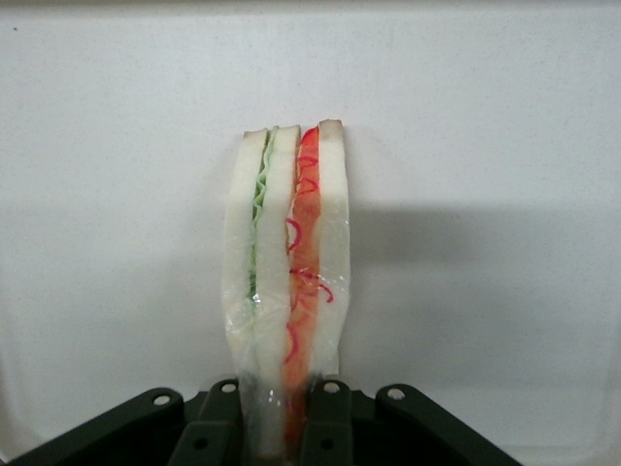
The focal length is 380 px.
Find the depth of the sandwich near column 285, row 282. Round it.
It's roughly 5 inches from the lens.
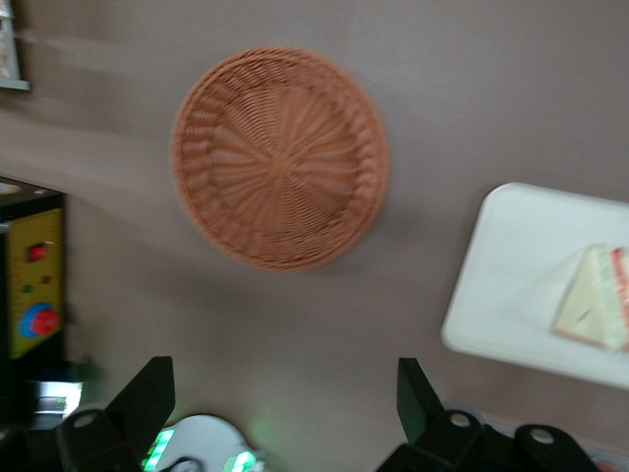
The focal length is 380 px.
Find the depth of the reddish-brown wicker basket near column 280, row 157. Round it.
It's roughly 21 inches from the lens.
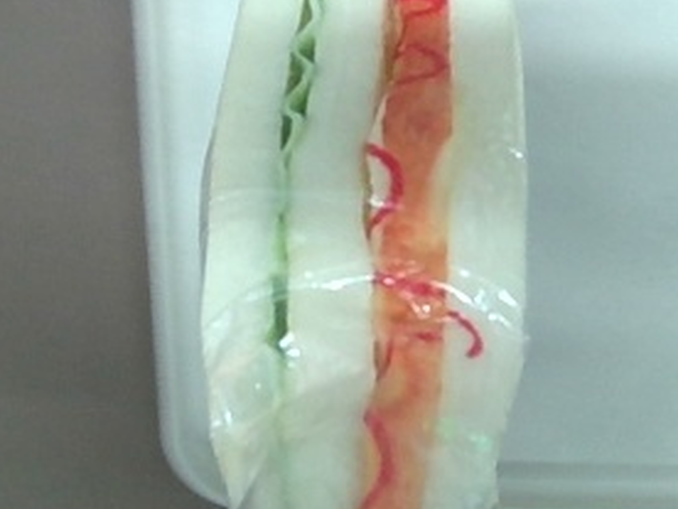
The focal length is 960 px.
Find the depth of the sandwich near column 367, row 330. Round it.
It's roughly 5 inches from the lens.
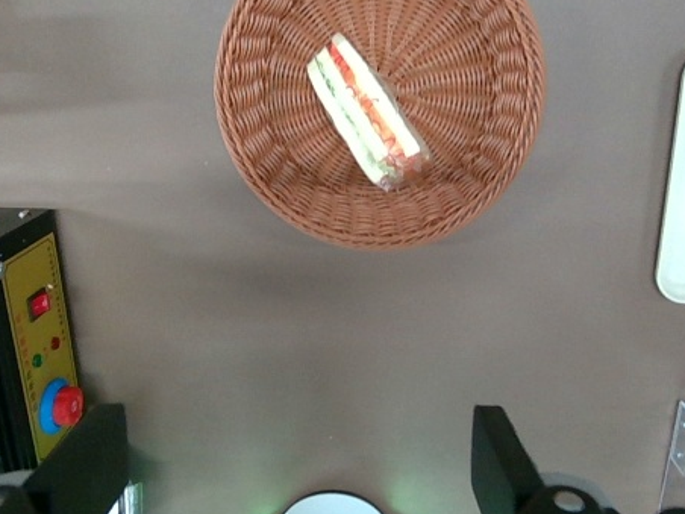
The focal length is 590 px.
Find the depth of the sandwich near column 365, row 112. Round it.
It's roughly 19 inches from the lens.
